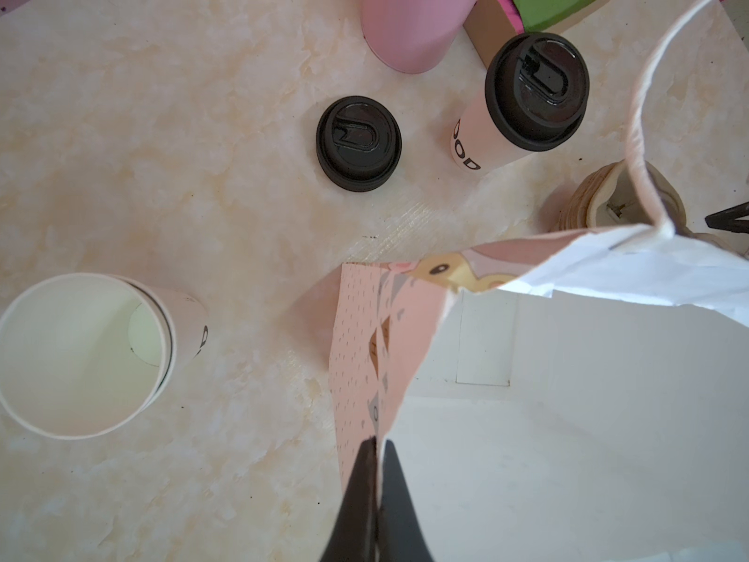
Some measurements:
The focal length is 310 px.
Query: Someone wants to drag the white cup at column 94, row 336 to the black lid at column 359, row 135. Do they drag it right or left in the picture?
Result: right
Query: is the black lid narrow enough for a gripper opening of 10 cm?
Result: yep
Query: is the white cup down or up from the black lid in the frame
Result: down
